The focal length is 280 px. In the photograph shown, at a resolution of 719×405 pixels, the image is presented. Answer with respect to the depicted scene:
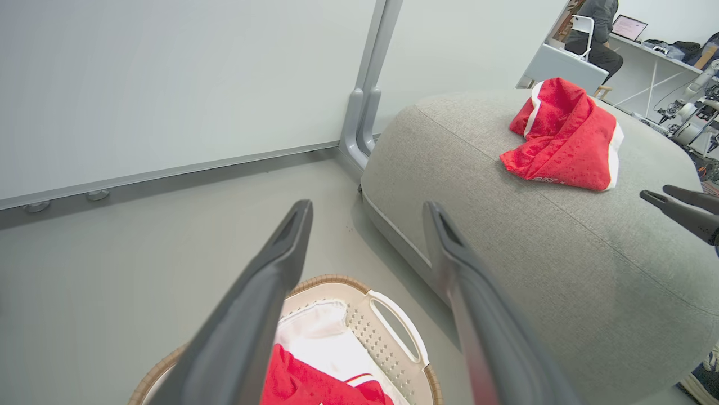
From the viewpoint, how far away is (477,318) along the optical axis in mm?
65

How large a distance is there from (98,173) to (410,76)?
0.775m

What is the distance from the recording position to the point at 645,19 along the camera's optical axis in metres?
2.726

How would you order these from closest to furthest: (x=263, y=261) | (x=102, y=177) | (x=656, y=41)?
1. (x=263, y=261)
2. (x=102, y=177)
3. (x=656, y=41)

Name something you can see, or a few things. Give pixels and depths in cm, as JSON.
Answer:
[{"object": "desk", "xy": [656, 54], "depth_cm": 263.2}]

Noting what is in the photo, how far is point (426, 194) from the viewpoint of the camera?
18.15 inches

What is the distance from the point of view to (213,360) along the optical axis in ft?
0.178

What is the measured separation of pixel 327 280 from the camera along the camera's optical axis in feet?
1.263

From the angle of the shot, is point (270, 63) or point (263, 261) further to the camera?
point (270, 63)

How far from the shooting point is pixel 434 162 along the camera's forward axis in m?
0.444

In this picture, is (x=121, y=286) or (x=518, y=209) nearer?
(x=518, y=209)

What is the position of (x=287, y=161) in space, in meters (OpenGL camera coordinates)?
(-0.202, 0.116, -0.779)

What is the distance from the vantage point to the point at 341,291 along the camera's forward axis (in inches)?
15.78

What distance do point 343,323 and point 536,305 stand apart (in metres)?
0.274

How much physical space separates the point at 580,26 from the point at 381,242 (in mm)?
3357

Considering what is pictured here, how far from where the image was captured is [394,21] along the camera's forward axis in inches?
25.25

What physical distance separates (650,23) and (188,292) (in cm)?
463.4

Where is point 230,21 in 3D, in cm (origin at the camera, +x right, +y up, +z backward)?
(-21.3, 30.0, -43.8)
